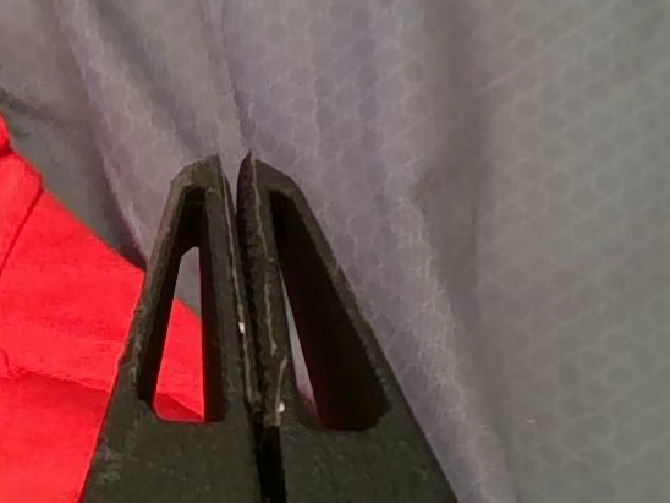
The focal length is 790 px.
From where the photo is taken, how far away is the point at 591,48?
230mm

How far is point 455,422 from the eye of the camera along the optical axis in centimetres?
21.1

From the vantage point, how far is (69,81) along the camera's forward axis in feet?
0.760

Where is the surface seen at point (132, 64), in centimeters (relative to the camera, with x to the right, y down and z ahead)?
(-6.1, -5.6, 22.9)

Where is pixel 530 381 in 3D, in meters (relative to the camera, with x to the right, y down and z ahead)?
(0.049, 0.034, 0.225)

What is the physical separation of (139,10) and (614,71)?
0.134 metres

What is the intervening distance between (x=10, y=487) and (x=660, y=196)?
0.191 m

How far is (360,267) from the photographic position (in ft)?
0.721

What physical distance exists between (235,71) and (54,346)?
94mm

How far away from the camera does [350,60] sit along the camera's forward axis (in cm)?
22.8

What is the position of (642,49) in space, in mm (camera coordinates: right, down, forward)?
(80, -55, 231)

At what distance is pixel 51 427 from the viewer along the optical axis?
0.211 meters

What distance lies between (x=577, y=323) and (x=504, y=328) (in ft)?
0.061

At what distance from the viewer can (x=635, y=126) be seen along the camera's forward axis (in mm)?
229

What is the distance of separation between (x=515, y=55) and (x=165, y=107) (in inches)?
3.90

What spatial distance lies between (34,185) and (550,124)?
14.4cm

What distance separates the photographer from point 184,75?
0.749 ft

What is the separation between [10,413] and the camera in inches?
8.33
